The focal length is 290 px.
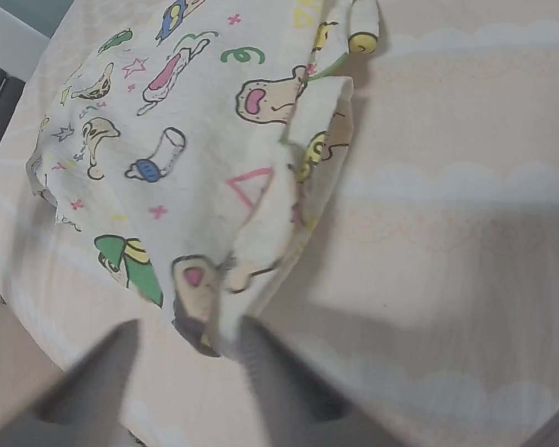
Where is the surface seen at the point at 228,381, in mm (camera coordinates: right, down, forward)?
(-20, 77, 132)

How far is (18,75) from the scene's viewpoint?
1280 mm

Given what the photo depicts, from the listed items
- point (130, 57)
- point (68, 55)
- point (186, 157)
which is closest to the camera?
point (186, 157)

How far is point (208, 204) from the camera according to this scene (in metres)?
0.13

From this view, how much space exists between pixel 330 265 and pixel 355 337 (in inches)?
1.18

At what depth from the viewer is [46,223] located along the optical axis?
241mm

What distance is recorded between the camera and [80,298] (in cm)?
18.9

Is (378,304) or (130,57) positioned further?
(130,57)

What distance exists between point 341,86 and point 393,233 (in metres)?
0.07

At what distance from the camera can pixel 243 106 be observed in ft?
0.45

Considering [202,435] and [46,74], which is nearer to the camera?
[202,435]

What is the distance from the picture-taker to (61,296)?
201 millimetres

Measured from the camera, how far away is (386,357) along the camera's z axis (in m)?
0.11

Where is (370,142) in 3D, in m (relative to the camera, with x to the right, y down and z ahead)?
(0.043, -0.035, 0.133)

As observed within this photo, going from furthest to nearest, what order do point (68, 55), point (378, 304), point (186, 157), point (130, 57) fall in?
point (68, 55) → point (130, 57) → point (186, 157) → point (378, 304)

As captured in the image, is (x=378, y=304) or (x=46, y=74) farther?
(x=46, y=74)

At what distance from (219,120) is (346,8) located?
9.3 centimetres

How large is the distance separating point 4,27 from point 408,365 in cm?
258.9

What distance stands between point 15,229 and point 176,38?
1.155 feet

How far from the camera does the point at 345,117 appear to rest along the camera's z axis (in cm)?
12.9

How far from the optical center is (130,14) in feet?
0.99

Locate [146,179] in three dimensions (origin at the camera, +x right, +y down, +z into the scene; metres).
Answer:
(-0.067, -0.022, 0.135)

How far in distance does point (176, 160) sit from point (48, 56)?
0.78m
